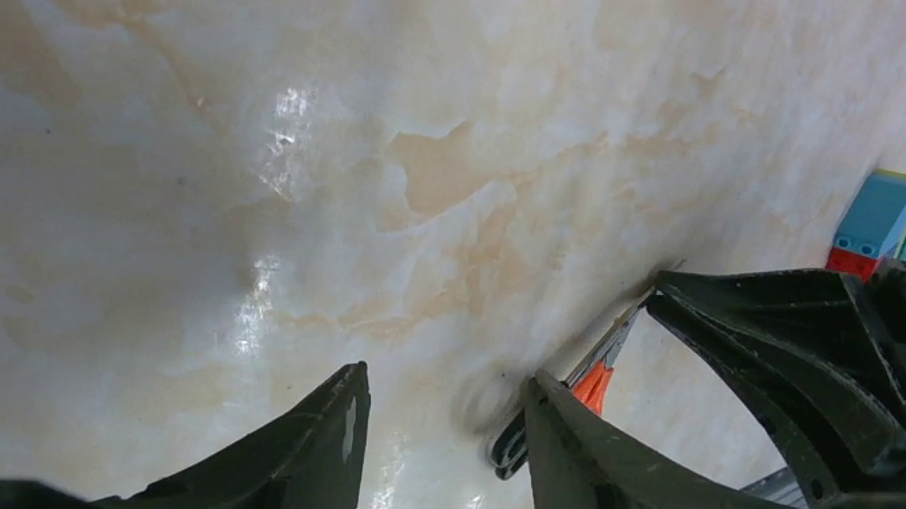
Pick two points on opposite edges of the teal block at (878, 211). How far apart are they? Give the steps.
True size: about 6.3 cm
Edges: (862, 255), (892, 174)
Apparent size = sqrt((892 - 862)^2 + (255 - 174)^2) = 86 px
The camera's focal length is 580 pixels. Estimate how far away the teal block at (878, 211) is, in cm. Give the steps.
Distance from the camera = focal length * true size / apparent size = 580 * 6.3 / 86 = 42.5 cm
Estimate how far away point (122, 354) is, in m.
0.146
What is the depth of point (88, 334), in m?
0.139
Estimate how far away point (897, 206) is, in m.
0.419
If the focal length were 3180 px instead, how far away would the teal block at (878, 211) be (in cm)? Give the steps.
Distance from the camera = focal length * true size / apparent size = 3180 * 6.3 / 86 = 233.0 cm
